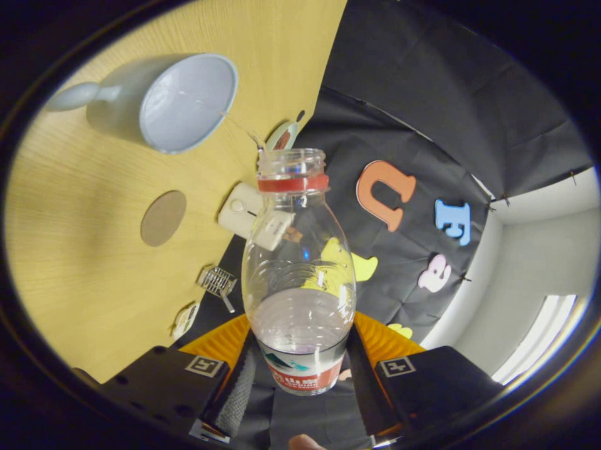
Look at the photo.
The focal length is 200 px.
Are the camera and the little metal clip near 218,282 separated by more than 80 centimetres? Yes or no? Answer: no
Are the camera and the round tag near 281,136 separated by more than 100 centimetres? Yes or no? Answer: no
Are the camera and the round brown coaster near 163,217 separated by more than 14 centimetres? Yes or no? Answer: yes
Are the camera and the point at 223,184 separated by more than 20 centimetres? Yes or no? Answer: yes
